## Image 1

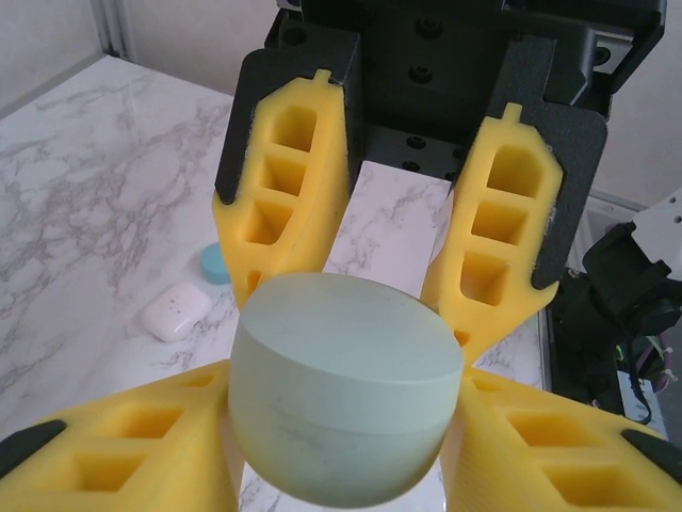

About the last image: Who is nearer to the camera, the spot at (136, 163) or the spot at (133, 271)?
The spot at (133, 271) is nearer the lens.

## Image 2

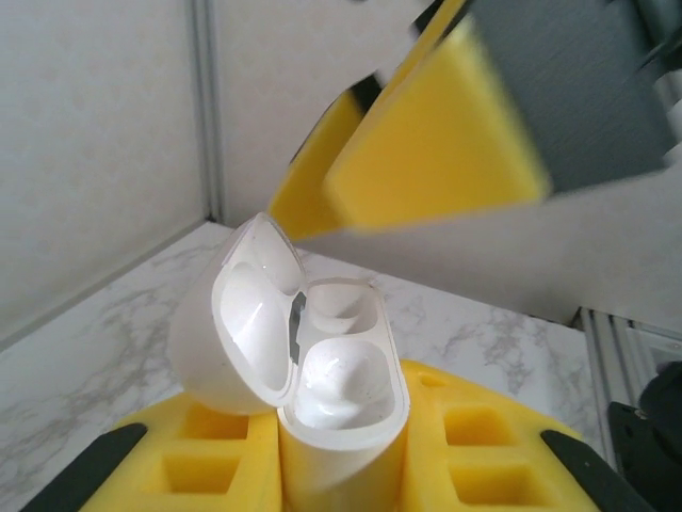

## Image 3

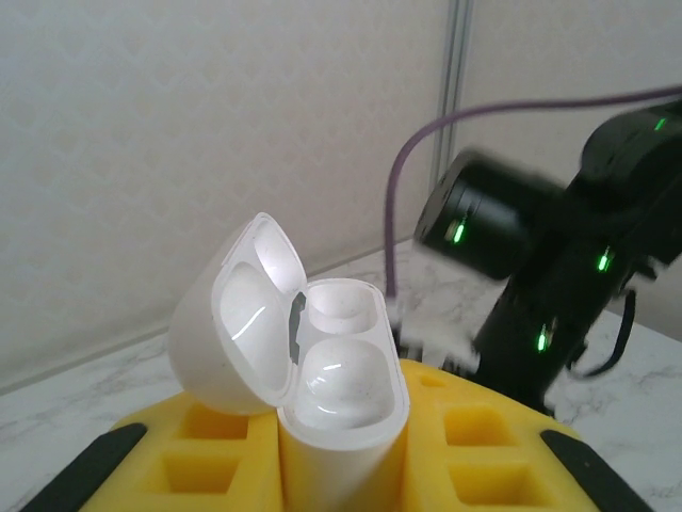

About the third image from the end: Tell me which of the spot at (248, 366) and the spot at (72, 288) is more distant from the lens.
The spot at (72, 288), by depth.

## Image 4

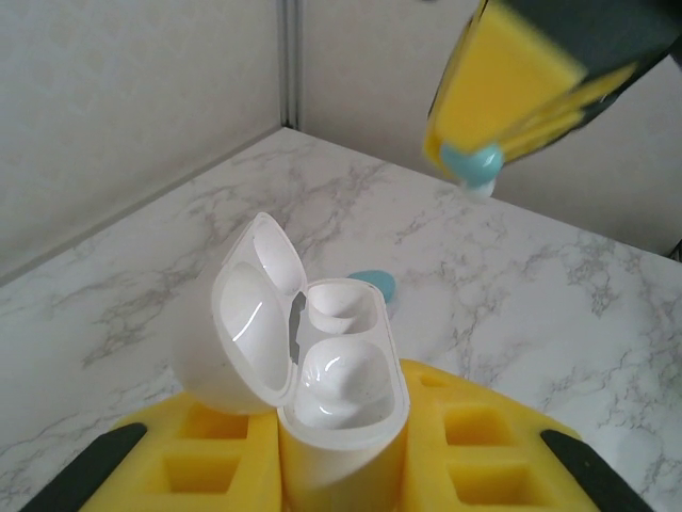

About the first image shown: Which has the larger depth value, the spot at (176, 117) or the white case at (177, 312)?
The spot at (176, 117) lies farther out.

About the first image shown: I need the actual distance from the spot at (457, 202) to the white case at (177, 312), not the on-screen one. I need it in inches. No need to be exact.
They're about 13 in apart.

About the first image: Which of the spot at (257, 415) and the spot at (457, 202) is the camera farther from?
The farther one is the spot at (457, 202).

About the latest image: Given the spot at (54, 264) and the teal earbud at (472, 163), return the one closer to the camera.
It looks like the teal earbud at (472, 163) is nearer.

